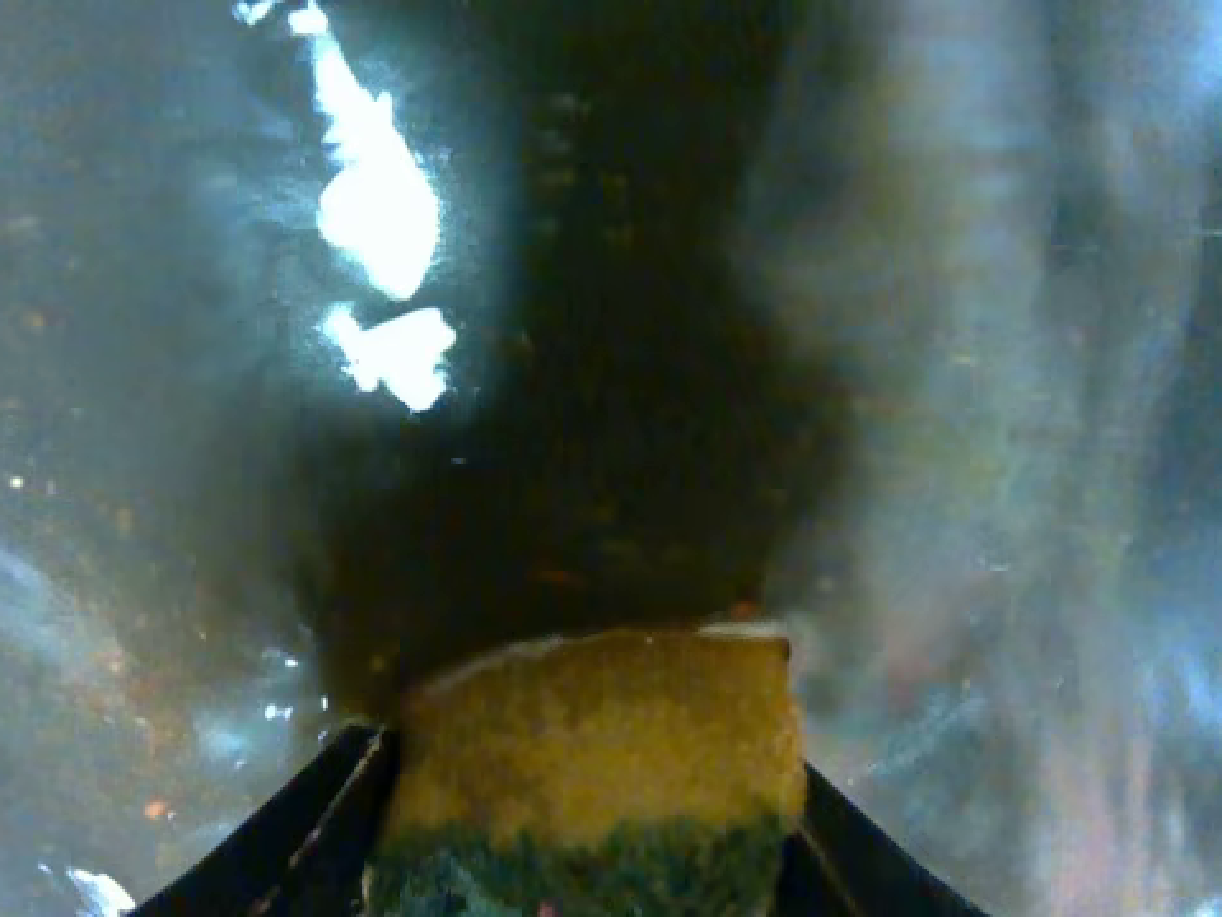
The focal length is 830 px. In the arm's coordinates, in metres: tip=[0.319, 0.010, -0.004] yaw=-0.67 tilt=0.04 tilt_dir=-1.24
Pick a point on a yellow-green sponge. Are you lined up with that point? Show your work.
Yellow-green sponge: at (602, 752)
Where the gripper would land: (553, 758)
Gap right in the image ≈ 0.004 m
Gap up in the image ≈ 0.018 m
Image right, in the arm's axes = (cos(yaw), sin(yaw)) = (cos(-0.67), sin(-0.67)) = (0.784, -0.621)
Image up, in the arm's axes = (-sin(yaw), cos(yaw)) = (0.621, 0.784)
Move = gap right × image right + gap up × image up = 0.004 × (0.784, -0.621) + 0.018 × (0.621, 0.784) = (0.014, 0.012) m
New position = tip + move = (0.319, 0.010) + (0.014, 0.012) = (0.333, 0.022) m
Length of the move = √(0.014² + 0.012²) = 0.018 m
Lined up (within 0.02 m)? 0.018 < 0.02, so yes
